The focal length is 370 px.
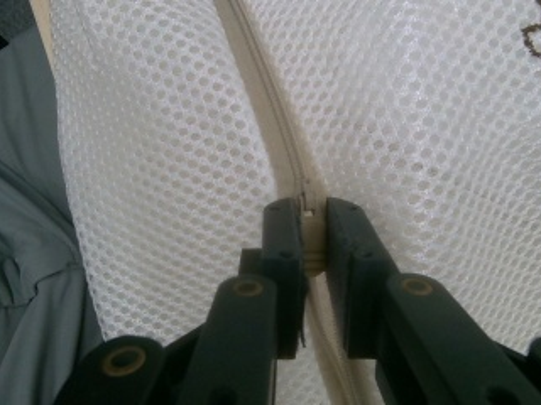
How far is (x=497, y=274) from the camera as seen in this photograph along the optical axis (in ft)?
0.349

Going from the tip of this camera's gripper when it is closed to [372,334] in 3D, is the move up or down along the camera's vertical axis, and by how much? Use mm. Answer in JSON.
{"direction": "down", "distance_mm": 21}

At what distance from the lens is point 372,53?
118 mm

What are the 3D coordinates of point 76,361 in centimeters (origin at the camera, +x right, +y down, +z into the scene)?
(-11.1, 9.2, 21.1)

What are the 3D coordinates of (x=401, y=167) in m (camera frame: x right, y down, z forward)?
(0.036, -0.009, 0.099)

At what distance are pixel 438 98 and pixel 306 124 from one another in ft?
0.143

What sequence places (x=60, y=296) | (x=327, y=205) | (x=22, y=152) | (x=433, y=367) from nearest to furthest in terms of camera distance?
(x=433, y=367) < (x=327, y=205) < (x=60, y=296) < (x=22, y=152)

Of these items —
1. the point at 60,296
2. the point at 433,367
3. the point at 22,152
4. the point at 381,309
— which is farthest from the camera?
the point at 22,152

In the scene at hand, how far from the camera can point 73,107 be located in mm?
113

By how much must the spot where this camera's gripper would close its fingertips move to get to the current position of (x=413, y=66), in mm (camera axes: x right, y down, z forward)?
(34, -49, 0)

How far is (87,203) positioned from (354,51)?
0.096 m

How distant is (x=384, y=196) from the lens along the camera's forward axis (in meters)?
0.096

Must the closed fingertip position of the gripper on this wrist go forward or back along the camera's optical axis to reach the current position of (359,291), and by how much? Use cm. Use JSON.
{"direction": "back", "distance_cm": 3.9}

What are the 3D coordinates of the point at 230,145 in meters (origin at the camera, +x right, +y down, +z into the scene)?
(-0.010, -0.014, 0.094)

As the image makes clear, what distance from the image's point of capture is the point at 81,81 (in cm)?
11.0

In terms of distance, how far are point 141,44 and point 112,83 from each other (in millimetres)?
13

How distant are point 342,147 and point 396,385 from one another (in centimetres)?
5.8

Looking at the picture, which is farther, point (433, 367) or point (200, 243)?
point (200, 243)

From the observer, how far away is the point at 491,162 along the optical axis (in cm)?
11.5

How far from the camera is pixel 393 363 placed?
66mm

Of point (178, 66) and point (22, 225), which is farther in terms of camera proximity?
point (22, 225)

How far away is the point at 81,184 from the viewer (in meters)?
0.108

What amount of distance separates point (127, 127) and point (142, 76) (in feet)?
0.046

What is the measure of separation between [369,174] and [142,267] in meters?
0.067

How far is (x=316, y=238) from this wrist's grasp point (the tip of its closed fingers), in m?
0.017

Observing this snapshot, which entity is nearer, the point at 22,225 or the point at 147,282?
the point at 147,282

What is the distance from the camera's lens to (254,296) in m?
0.065
